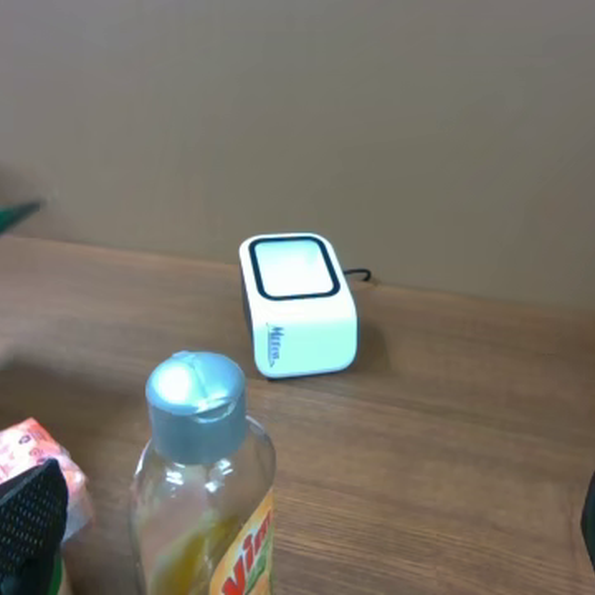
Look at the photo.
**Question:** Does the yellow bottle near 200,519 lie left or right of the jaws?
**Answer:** Left.

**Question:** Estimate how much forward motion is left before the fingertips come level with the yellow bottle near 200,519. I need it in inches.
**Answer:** 2.2 inches.

